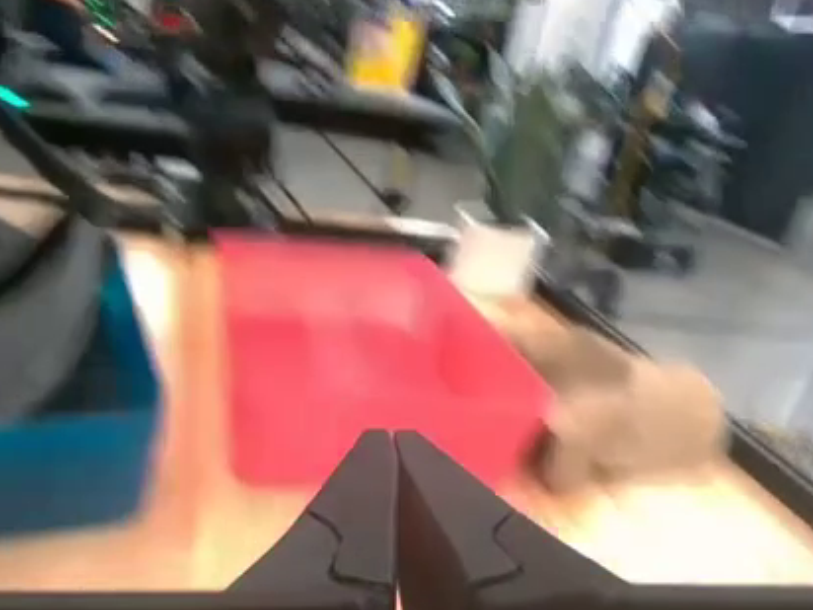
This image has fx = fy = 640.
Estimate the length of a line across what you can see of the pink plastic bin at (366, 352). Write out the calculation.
Real size ≈ 21.3 cm
Edge pixels: (229, 359), (519, 356)
Size in pixels = sqrt((519 - 229)^2 + (359 - 356)^2) = 290 px
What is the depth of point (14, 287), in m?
0.34
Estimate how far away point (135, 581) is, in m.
0.29
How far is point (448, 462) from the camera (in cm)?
9.1
